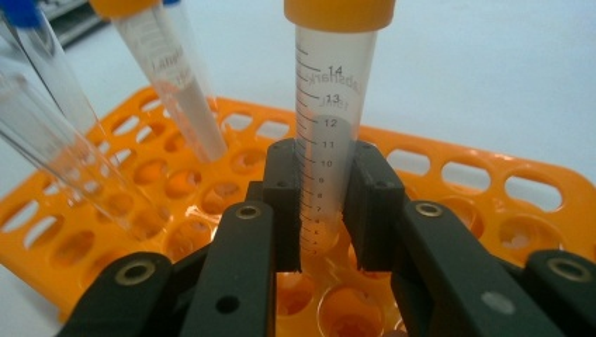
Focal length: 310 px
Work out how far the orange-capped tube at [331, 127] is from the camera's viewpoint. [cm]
7.9 cm

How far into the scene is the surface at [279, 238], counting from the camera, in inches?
3.2 in

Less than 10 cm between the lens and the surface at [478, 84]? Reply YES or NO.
NO

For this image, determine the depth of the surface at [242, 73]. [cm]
28.4 cm

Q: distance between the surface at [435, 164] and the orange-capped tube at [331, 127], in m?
0.069 m

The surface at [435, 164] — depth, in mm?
126 mm

